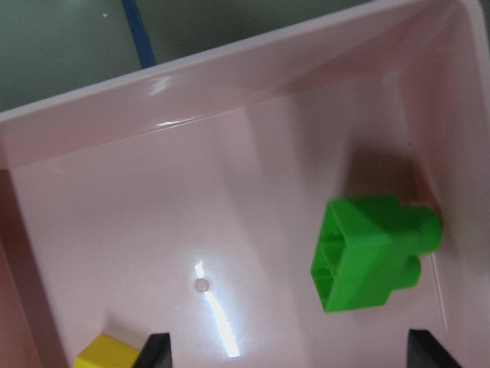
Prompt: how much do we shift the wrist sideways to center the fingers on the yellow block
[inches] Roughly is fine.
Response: 5 to the left

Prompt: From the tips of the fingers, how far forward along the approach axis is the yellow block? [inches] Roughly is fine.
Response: 4

